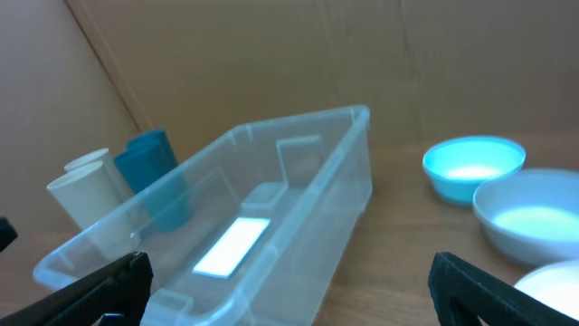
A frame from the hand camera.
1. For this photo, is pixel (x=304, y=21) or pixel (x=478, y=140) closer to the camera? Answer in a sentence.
Pixel (x=478, y=140) is closer.
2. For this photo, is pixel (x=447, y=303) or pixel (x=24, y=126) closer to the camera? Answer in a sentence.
Pixel (x=447, y=303) is closer.
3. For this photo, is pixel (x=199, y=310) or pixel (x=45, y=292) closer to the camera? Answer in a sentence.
Pixel (x=199, y=310) is closer.
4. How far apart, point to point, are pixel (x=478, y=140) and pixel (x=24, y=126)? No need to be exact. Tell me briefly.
About 1006 mm apart.
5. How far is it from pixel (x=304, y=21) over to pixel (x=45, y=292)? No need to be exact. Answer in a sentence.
The distance is about 682 mm.
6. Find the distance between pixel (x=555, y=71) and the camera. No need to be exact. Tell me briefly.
About 440 mm from the camera.
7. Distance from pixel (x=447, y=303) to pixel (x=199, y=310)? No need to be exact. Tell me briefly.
approx 342 mm
